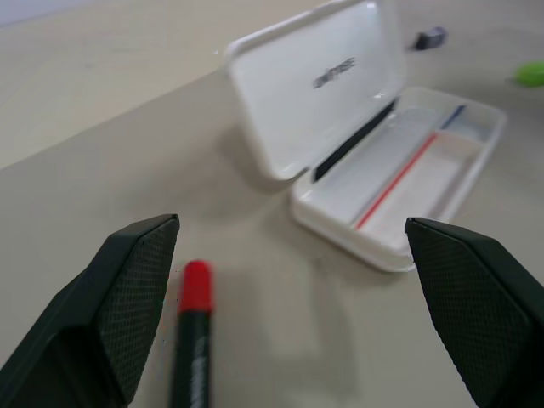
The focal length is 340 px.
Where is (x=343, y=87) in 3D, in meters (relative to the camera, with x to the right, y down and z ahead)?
(0.054, -0.088, 0.250)

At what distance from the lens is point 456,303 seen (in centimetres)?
7.6

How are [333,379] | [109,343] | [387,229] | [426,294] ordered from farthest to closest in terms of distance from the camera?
[387,229] → [333,379] → [426,294] → [109,343]

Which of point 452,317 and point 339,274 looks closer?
point 452,317

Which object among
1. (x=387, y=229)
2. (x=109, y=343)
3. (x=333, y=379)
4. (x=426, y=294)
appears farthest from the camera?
(x=387, y=229)

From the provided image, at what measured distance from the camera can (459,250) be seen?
7.5cm

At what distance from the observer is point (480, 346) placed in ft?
0.220

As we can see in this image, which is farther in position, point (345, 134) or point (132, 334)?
point (345, 134)

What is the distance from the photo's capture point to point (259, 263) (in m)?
0.193

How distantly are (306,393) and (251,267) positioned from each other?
0.071 metres

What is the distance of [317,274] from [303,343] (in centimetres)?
4.0

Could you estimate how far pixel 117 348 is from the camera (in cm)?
6.3

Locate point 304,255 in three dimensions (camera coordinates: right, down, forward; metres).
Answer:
(0.019, 0.029, 0.197)

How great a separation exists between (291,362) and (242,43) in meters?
0.169

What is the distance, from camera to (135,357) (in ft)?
0.228

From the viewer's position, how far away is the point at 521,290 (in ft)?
0.200

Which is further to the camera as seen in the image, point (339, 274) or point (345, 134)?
point (345, 134)

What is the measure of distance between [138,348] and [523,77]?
42.6cm

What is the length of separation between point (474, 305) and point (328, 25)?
0.713ft

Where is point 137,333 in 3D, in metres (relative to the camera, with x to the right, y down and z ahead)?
(-0.028, 0.027, 0.071)

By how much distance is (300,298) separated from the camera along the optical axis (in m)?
0.177

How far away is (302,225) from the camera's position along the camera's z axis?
214 millimetres
